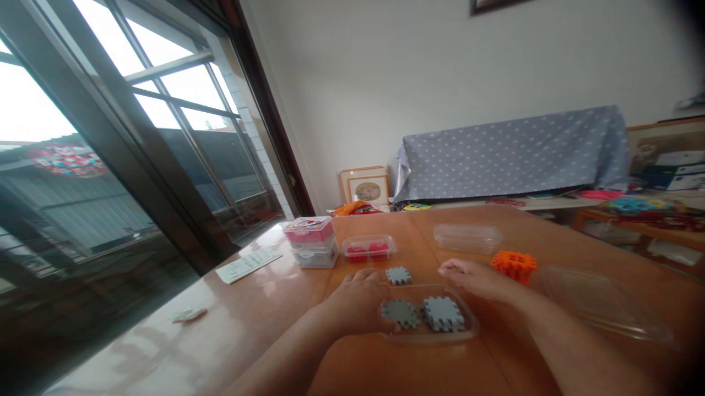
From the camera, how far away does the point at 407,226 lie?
738 mm

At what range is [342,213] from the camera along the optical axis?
5.071 feet

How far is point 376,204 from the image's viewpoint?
63.76 inches

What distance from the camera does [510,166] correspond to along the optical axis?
1.316 m

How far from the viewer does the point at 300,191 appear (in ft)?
5.349

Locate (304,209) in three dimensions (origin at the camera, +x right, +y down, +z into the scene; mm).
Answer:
(-478, 87, 1689)

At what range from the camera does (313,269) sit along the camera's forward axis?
0.533 metres

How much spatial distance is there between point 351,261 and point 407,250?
0.187 m

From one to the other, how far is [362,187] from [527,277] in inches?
56.42

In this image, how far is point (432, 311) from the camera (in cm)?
31.1

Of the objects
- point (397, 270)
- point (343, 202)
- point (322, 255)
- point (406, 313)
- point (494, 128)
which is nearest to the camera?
point (406, 313)

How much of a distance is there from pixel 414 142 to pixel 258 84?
3.970 ft

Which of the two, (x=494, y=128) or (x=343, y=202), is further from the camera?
(x=343, y=202)

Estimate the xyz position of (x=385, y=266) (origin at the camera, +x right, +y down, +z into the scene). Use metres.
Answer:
(0.092, 0.249, 0.521)

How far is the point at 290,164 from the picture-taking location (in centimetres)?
150.7

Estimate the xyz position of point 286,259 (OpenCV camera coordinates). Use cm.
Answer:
(-24.0, 26.7, 62.3)

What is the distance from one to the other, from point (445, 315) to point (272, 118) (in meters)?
1.682

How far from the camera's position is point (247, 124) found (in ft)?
4.703

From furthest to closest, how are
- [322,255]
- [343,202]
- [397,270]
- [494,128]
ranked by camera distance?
[343,202]
[494,128]
[322,255]
[397,270]

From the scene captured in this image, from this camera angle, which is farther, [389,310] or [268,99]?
[268,99]

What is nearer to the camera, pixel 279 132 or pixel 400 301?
pixel 400 301

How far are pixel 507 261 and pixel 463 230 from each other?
0.630 ft

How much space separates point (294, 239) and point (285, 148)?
126.3 centimetres
